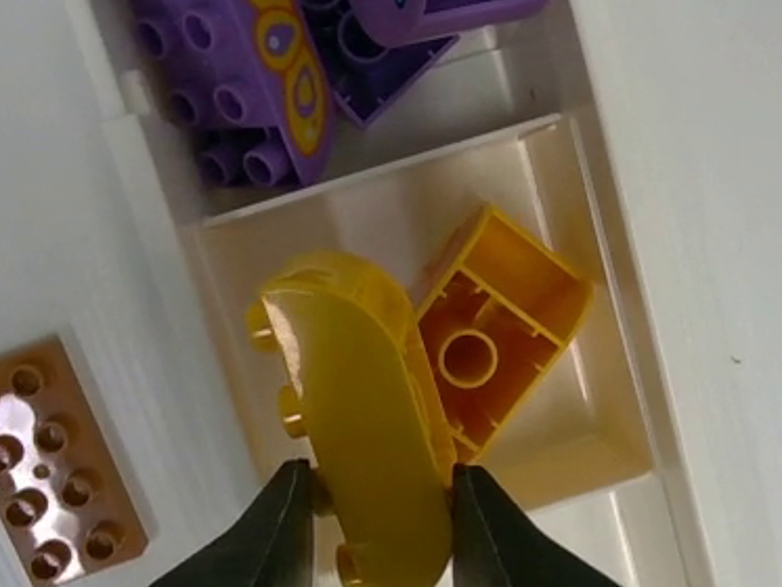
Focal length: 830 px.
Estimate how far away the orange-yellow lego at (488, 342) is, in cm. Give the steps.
Real size ≈ 3.4 cm
Edge pixels: (422, 289), (539, 383)
Size in the image = sqrt((539 - 422)^2 + (383 - 289)^2) = 150 px
Distance = focal length * real size / size in the image = 830 * 3.4 / 150 = 18.8 cm
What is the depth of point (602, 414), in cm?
22.2
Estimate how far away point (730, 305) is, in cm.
23.3
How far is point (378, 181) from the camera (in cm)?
21.6
